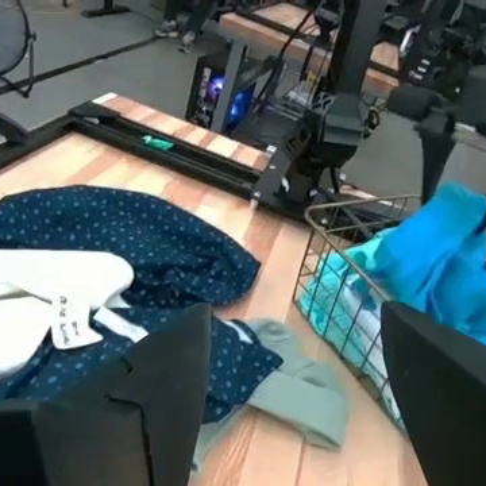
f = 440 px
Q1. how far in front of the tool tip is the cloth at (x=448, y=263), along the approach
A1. 26.2 cm.

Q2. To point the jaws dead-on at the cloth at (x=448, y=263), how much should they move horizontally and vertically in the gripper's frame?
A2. 15.4 cm to the right and 9.0 cm down.

